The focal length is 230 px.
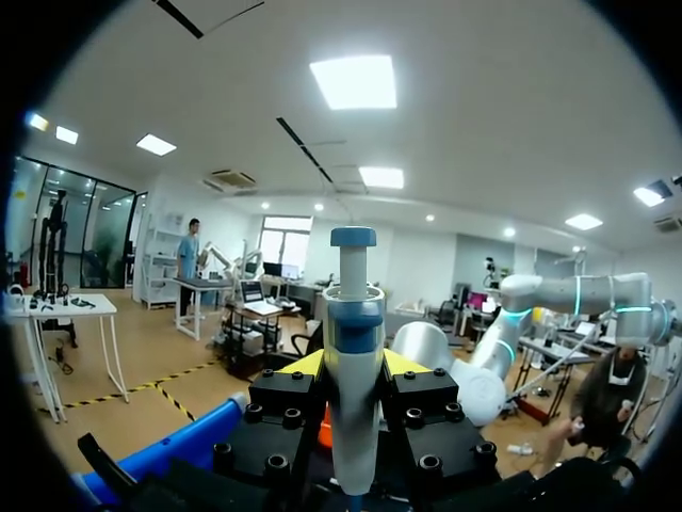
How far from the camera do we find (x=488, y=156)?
1.933m

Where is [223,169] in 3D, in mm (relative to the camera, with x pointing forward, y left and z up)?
(3081, 2164, 1637)

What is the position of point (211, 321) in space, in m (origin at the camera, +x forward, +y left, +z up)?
(3.284, 2.438, -0.944)

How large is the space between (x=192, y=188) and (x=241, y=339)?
12.475 ft

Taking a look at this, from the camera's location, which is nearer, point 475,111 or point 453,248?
point 475,111

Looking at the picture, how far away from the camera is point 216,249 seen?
2.363 metres

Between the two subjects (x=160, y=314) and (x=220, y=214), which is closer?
(x=160, y=314)

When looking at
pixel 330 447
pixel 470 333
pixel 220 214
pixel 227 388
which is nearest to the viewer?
pixel 330 447

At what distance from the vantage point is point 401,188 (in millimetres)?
3402

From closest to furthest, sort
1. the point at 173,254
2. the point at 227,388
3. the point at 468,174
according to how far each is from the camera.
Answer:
the point at 227,388 → the point at 468,174 → the point at 173,254

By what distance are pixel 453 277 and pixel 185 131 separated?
19.000ft

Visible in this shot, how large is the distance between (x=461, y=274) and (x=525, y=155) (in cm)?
371.9

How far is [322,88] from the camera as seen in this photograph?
134.5cm

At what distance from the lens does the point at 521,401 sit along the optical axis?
164.8cm

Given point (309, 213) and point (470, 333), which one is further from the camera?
point (309, 213)

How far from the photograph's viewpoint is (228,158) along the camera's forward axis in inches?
106.09

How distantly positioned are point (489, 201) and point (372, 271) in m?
3.091

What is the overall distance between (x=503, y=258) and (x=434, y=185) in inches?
130.94

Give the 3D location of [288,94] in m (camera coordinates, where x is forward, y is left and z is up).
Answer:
(1.476, 0.556, 1.489)

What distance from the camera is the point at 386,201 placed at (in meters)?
3.802

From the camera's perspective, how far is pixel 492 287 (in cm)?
206.5

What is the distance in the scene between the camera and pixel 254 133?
6.894 feet

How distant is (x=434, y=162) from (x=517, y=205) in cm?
174.8
